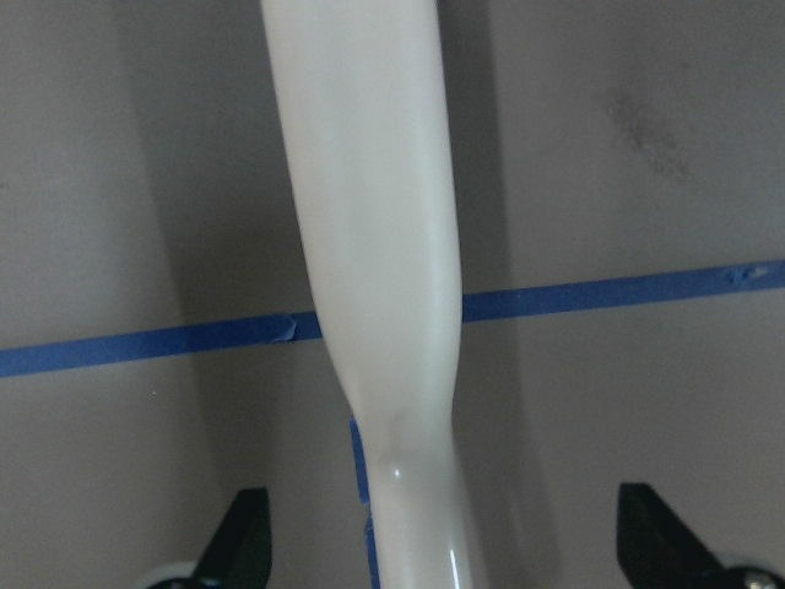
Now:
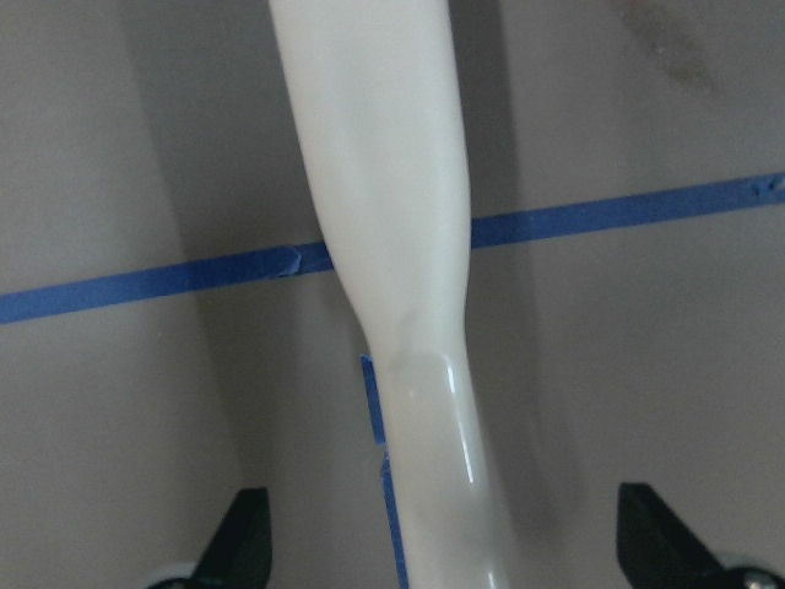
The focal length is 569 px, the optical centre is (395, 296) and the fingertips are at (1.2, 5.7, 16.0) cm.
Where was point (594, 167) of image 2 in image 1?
[579, 251]
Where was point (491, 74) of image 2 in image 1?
[485, 164]
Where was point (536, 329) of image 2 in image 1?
[519, 399]
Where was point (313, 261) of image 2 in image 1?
[307, 329]
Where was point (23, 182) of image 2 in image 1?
[26, 244]
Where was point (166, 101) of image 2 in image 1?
[171, 174]
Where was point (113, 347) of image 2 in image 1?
[107, 403]
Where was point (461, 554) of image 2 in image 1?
out of view
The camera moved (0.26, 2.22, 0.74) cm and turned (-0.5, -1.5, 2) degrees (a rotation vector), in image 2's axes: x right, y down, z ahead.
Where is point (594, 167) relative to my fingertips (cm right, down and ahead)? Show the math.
Same point in image 1: (579, 251)
Lens distortion: small
Without the rotation = (579, 251) rotated by (0.5, 1.5, -2) degrees = (594, 239)
Parallax in y = 239 - 167 = 72 px
Pixels from centre = 239 - 296 = -57 px
Depth = (focal length * move down - pixels from centre * move ahead) / parallax = (569 * 2.22 - (-57) * 0.74) / 72 = (1263.18 - (-42.18)) / 72 = 1305.36 / 72 = 18.1 cm
Right of the camera = (x - centre x) * depth / focal length = (594 - 395) * 18.1 / 569 = 6.3 cm
Down from the camera = (y - centre y) * depth / focal length = (167 - 296) * 18.1 / 569 = -4.1 cm
Offset = (right, down, depth) - fingertips = (6.3, -4.1, 18.1) - (1.2, 5.7, 16.0) = (5.1, -9.8, 2.1) cm
Would closing now pinch that exact spot? no
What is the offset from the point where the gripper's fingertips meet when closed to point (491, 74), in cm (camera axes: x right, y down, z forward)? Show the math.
Same point in image 1: (485, 164)
Lens distortion: small
Without the rotation = (485, 164) rotated by (0.5, 1.5, -2) degrees = (496, 155)
Parallax in y = 155 - 74 = 81 px
Pixels from centre = 155 - 296 = -141 px
Depth = (focal length * move down - pixels from centre * move ahead) / parallax = (569 * 2.22 - (-141) * 0.74) / 81 = (1263.18 - (-104.34)) / 81 = 1367.52 / 81 = 16.9 cm
Right of the camera = (x - centre x) * depth / focal length = (491 - 395) * 16.9 / 569 = 2.9 cm
Down from the camera = (y - centre y) * depth / focal length = (74 - 296) * 16.9 / 569 = -6.6 cm
Offset = (right, down, depth) - fingertips = (2.9, -6.6, 16.9) - (1.2, 5.7, 16.0) = (1.7, -12.3, 0.9) cm
Would closing now pinch that exact spot? no
